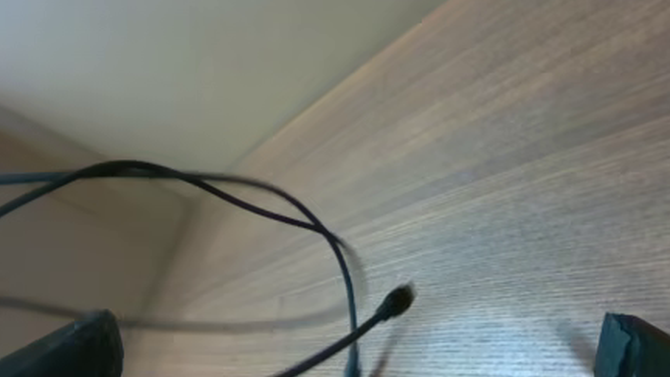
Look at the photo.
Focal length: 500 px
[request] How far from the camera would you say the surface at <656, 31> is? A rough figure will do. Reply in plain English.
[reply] Roughly 24 cm from the viewpoint.
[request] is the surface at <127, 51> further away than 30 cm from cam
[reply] yes
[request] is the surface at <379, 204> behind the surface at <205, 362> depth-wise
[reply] no
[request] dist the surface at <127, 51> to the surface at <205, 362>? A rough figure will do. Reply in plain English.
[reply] It's about 42 cm.
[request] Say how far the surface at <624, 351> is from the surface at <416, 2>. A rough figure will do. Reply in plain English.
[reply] ~47 cm
